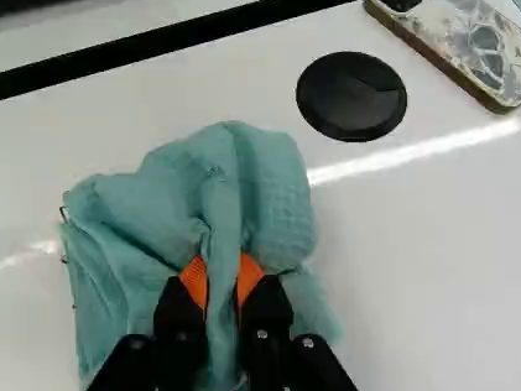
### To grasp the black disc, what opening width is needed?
9.1 centimetres

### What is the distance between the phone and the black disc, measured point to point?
11.5 centimetres

